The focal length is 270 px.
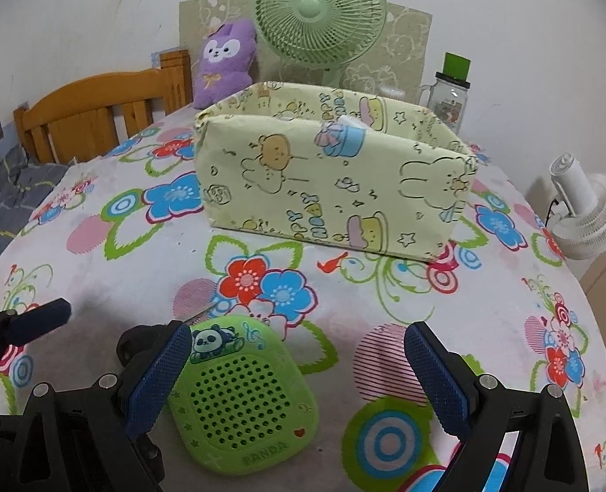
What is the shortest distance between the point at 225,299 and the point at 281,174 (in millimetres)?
90

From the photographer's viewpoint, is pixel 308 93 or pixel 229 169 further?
pixel 308 93

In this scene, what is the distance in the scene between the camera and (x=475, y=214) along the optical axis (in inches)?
10.86

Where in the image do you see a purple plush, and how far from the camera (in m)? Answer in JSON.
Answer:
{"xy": [225, 61], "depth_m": 0.445}

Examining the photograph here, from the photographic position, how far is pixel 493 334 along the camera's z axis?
0.520ft

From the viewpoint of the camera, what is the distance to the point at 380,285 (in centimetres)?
18.9

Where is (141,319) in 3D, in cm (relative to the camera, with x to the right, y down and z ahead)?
(-10.7, 4.9, 15.2)

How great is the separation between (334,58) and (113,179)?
369mm

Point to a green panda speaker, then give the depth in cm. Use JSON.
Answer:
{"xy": [241, 391], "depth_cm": 12.0}

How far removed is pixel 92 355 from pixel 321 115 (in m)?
0.304

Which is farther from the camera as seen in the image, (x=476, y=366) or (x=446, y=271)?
(x=446, y=271)

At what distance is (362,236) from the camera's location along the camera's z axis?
0.198 m

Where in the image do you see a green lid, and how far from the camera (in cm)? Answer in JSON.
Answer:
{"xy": [457, 66], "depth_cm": 35.3}

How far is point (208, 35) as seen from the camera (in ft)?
1.558

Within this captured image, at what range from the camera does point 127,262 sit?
7.37 inches

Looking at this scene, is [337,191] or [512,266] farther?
[512,266]

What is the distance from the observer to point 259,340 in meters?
0.144

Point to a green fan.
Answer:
(321,9)

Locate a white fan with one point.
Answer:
[585,211]

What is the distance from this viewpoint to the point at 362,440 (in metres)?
0.111

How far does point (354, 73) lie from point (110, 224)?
1.860ft

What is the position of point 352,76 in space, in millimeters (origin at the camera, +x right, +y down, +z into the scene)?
(115, -385, 524)

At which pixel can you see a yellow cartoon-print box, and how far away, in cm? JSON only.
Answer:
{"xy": [335, 176], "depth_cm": 16.7}
